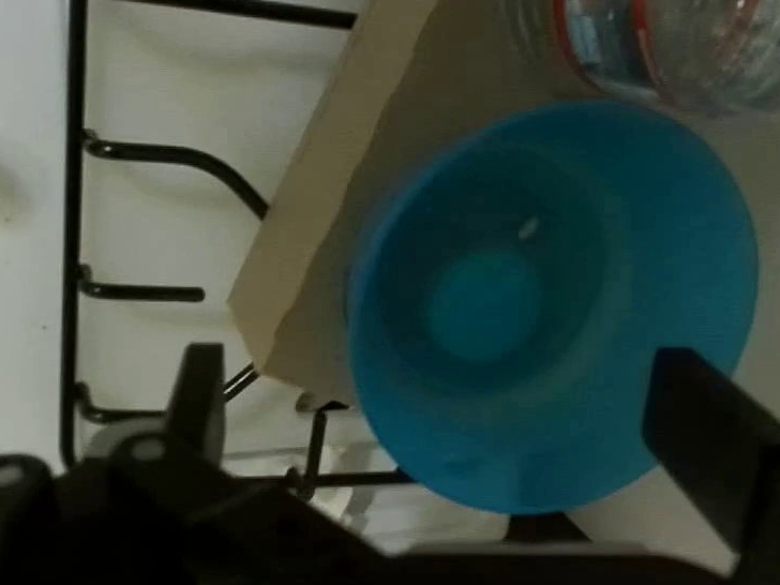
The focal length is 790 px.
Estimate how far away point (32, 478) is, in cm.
10.6
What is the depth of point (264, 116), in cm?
35.4
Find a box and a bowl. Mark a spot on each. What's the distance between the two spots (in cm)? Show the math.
Box: at (333, 194), depth ≈ 26.1 cm
Bowl: at (537, 321), depth ≈ 27.8 cm
Difference across the image ≈ 8.5 cm
Depth difference = 27.8 - 26.1 = 1.7 cm
Distance = √(difference across the image² + depth difference²) = √(8.5² + 1.7²) = 8.7 cm
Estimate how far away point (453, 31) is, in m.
0.243
